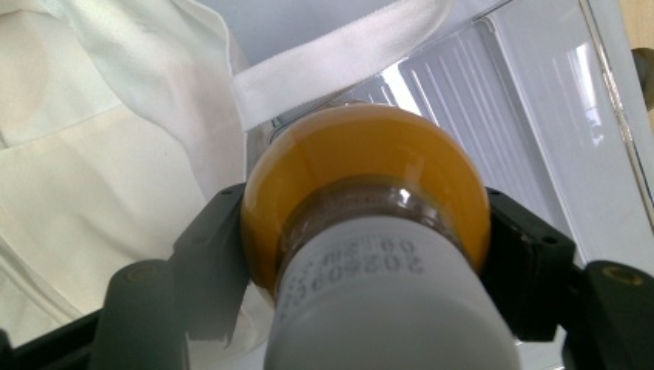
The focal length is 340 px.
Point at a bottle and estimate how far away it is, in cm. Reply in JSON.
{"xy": [366, 216], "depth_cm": 6.8}
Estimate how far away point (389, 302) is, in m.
0.05
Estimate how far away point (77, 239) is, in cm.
23.5
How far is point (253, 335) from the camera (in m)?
0.17
